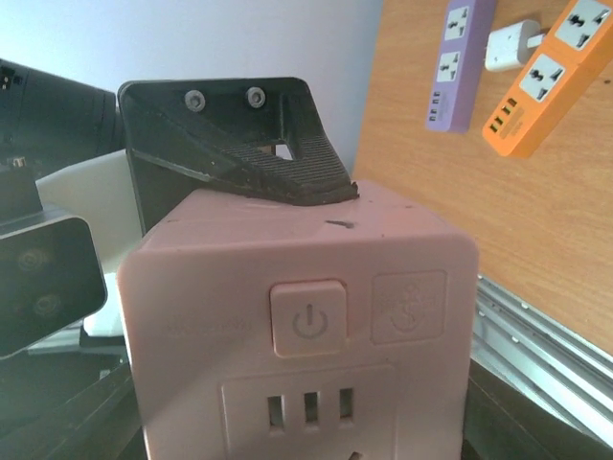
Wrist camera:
Input: Estimate the square button at <307, 310>'s real width, not how big it looks in the image.
Output: 12 millimetres
Input: I'd like the distance from the camera to the orange power strip.
Output: 323 millimetres
Input: Let me know the depth of the white adapter at <511, 45>.
Output: 386 millimetres
